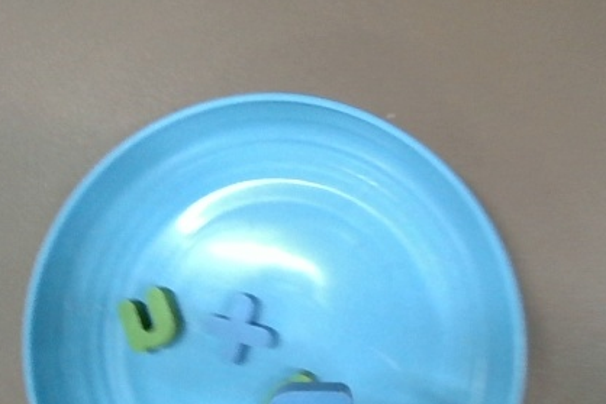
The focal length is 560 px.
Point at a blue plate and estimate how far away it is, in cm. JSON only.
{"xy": [295, 202], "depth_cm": 23.9}
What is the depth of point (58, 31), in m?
0.26
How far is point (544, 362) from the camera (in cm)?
23.4
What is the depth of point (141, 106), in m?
0.25
